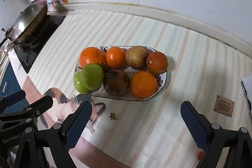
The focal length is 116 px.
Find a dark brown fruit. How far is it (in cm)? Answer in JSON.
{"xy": [116, 82], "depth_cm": 25.4}
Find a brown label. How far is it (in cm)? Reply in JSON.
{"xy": [224, 106], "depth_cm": 24.8}
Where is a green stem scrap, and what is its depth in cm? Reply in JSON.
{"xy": [113, 115], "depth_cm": 28.7}
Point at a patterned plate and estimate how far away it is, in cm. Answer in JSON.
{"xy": [163, 81], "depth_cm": 28.3}
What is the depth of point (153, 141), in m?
0.245
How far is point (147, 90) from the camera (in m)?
0.253
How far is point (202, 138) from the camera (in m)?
0.064
